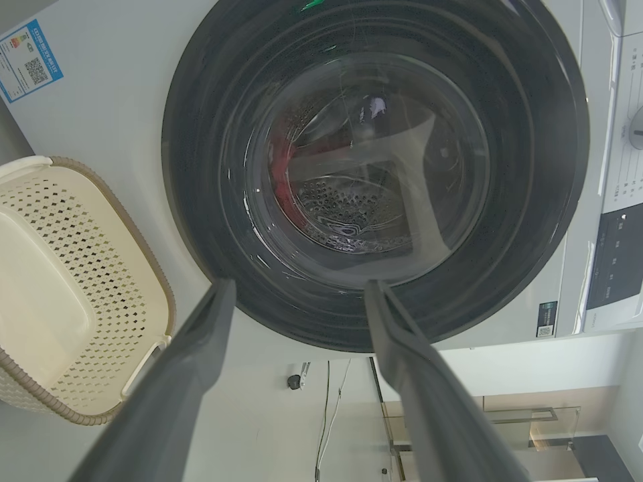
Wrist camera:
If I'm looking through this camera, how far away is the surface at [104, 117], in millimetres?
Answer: Close to 368 millimeters.
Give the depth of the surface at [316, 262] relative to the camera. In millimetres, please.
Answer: About 453 millimeters from the camera.
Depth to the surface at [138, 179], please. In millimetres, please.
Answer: Approximately 403 millimeters.
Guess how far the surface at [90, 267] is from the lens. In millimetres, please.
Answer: Roughly 434 millimeters from the viewpoint.
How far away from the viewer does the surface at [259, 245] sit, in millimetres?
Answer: The camera is 416 millimeters from the surface at [259, 245].
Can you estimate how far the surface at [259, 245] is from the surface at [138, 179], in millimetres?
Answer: They're about 175 millimeters apart.
